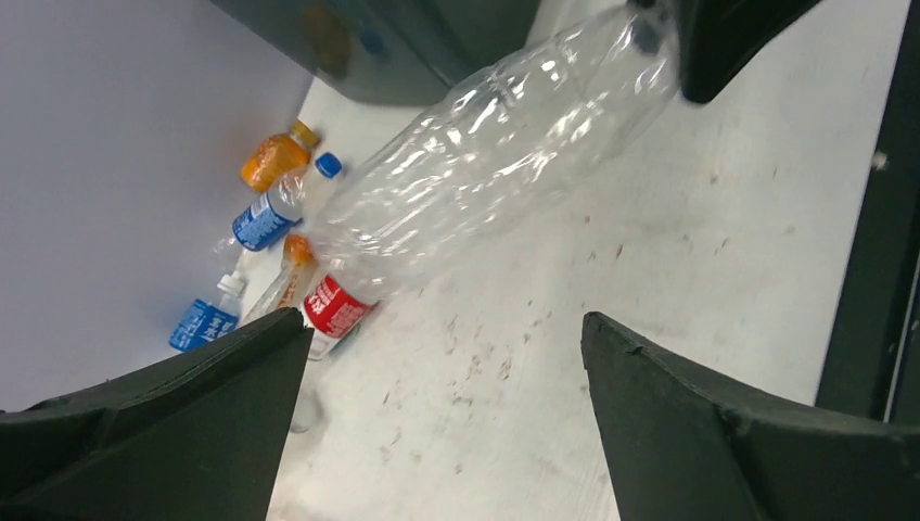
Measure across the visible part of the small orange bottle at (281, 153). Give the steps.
Real size: about 11.7 cm
Edges: (243, 180), (313, 133)
Size in the image = sqrt((313 - 243)^2 + (180 - 133)^2) = 84 px
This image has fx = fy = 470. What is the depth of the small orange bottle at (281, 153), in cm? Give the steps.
Depth = focal length * real size / size in the image = 470 * 11.7 / 84 = 65.5 cm
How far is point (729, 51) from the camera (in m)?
0.169
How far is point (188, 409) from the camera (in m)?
0.085
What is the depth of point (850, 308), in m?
0.318
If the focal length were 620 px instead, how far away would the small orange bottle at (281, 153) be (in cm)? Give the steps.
Depth = focal length * real size / size in the image = 620 * 11.7 / 84 = 86.4 cm
